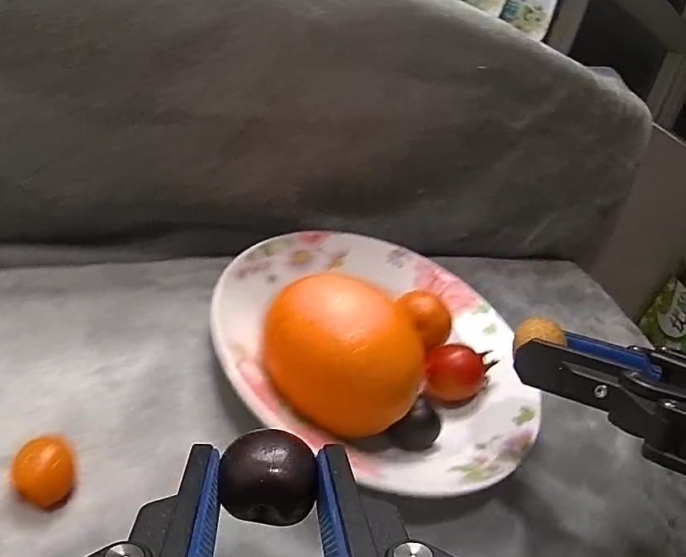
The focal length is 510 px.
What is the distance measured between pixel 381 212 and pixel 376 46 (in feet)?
0.408

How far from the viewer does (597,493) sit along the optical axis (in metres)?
0.248

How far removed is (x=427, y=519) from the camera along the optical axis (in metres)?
0.205

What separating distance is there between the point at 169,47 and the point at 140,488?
19.7cm

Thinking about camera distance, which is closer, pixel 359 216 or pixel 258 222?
pixel 258 222

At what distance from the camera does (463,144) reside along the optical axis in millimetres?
349

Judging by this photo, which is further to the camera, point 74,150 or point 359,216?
point 359,216

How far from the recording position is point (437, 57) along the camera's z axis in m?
0.293

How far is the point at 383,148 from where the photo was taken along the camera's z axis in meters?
0.313

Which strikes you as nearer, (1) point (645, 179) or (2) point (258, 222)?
(2) point (258, 222)

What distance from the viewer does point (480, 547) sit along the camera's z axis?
0.201m

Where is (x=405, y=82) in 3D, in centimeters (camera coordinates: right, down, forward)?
(4.1, -11.9, 29.3)

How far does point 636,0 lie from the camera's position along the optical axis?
1277 mm

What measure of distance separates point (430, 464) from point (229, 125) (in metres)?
0.193

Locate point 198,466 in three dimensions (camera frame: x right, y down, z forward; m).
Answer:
(-0.031, 0.041, 0.102)

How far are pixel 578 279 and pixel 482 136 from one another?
20.9 cm

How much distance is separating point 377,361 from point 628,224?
50.8 centimetres

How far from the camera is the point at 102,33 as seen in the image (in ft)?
0.636

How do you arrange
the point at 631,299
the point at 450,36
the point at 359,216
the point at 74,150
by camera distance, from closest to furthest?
the point at 74,150 → the point at 450,36 → the point at 359,216 → the point at 631,299

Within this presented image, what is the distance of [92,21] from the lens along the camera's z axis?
0.188 m

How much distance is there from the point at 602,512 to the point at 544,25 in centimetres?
51.5

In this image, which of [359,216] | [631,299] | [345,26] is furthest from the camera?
[631,299]

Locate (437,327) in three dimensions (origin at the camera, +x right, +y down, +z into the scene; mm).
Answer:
(52, 26, 274)
